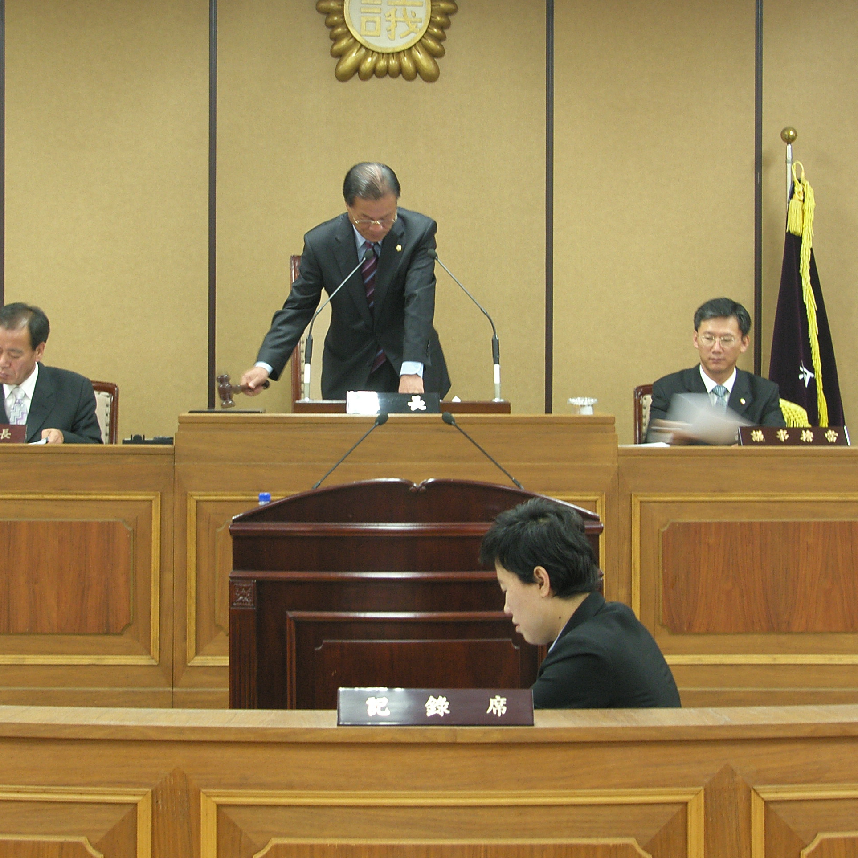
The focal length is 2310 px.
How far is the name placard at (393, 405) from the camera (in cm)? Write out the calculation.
Endpoints: (346, 402), (439, 406)
Actual size: about 28.6 cm
Size in the image = sqrt((439 - 346)^2 + (406 - 402)^2) = 93 px
Distance = focal length * actual size / size in the image = 2310 * 28.6 / 93 = 710.4 cm
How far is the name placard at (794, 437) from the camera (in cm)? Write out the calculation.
Endpoints: (738, 436), (848, 436)
Actual size: about 33.8 cm
Size in the image = 848 - 738 = 110 px
Distance = focal length * actual size / size in the image = 2310 * 33.8 / 110 = 709.8 cm
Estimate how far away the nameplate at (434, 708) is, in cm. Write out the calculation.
Endpoints: (337, 705), (533, 705)
Actual size: about 36.4 cm
Size in the image = 533 - 337 = 196 px
Distance = focal length * actual size / size in the image = 2310 * 36.4 / 196 = 429.0 cm
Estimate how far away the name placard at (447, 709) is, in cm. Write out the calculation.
Endpoints: (338, 706), (533, 706)
Actual size: about 36.3 cm
Size in the image = 533 - 338 = 195 px
Distance = focal length * actual size / size in the image = 2310 * 36.3 / 195 = 430.0 cm
